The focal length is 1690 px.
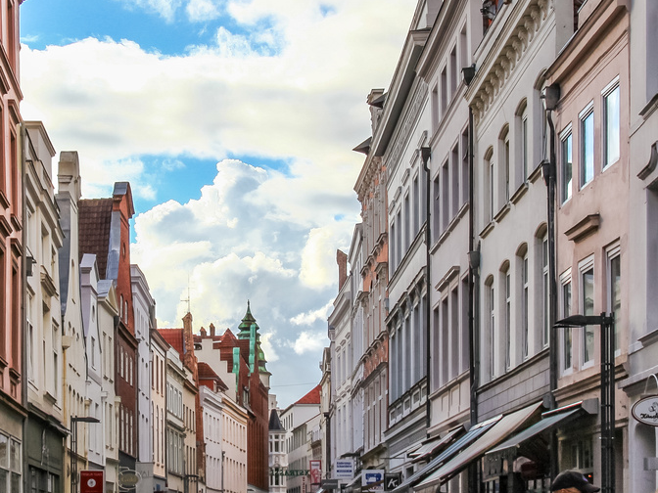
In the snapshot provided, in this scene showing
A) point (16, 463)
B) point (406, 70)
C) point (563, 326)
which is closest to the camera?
point (563, 326)

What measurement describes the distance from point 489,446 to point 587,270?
163 inches

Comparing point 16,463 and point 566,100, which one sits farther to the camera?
point 16,463

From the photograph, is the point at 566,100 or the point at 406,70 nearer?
the point at 566,100

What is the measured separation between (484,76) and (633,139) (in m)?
11.7

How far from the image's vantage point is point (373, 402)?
65.9 metres

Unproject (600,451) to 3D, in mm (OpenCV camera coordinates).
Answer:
(4100, 3101, 26055)

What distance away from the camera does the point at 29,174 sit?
4221 cm

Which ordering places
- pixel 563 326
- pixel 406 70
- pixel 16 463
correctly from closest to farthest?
pixel 563 326 < pixel 16 463 < pixel 406 70

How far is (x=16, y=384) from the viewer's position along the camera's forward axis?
37.8 metres

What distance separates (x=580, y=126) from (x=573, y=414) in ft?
15.5

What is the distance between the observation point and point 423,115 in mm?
48591

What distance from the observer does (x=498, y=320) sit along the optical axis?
3566cm

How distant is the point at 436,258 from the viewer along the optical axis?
45638 mm

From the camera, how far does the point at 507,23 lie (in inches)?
1288

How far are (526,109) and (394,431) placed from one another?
26072 mm

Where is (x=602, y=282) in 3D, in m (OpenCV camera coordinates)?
(4.22, 0.55, 26.53)

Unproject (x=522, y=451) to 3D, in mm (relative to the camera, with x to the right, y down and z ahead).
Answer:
(3622, 3853, 32262)

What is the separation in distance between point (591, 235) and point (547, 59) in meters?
4.38

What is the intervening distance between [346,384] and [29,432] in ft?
133

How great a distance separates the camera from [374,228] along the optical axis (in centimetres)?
6452

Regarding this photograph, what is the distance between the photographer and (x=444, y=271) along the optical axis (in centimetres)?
4371
